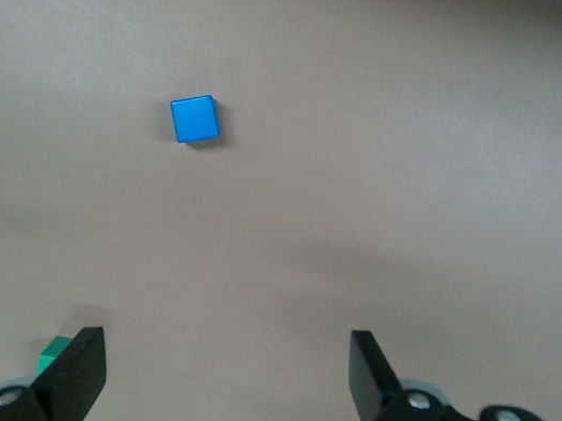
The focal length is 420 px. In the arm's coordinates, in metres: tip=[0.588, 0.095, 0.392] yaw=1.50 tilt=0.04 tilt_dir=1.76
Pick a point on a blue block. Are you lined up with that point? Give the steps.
Blue block: pixel (195, 119)
Going straight down, the gripper lands at: (238, 202)
Gap right in the image ~ -0.048 m
Gap up in the image ~ 0.107 m
Image right, in the arm's axes = (cos(yaw), sin(yaw)) = (cos(1.50), sin(1.50)) = (0.071, 0.997)
Image up, in the arm's axes = (-sin(yaw), cos(yaw)) = (-0.997, 0.071)
Move = gap right * image right + gap up * image up = -0.048 * (0.071, 0.997) + 0.107 * (-0.997, 0.071) = (-0.110, -0.040) m
New position = tip + move = (0.588, 0.095) + (-0.110, -0.040) = (0.478, 0.055) m
Length of the move = sqrt((-0.110)**2 + (-0.040)**2) = 0.117 m
Lined up (within 0.02 m)? 0.117 >= 0.02, so no
